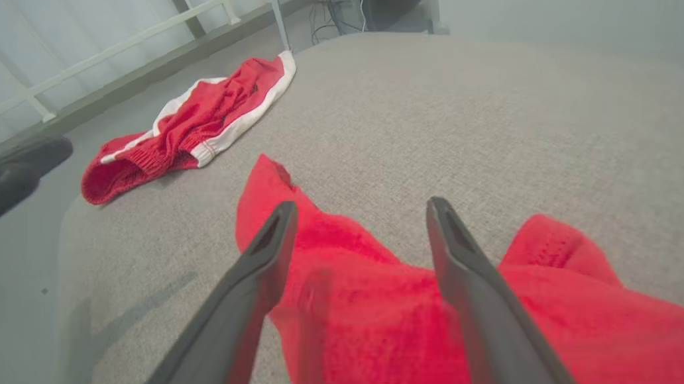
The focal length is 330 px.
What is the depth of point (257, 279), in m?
0.075
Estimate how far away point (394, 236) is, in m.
0.176
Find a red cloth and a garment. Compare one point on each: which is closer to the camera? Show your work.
Red cloth: at (362, 316), depth: about 11.8 cm
Garment: at (206, 118), depth: about 31.5 cm
Comparison: 11.8 < 31.5
Answer: red cloth
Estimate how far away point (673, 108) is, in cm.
19.2
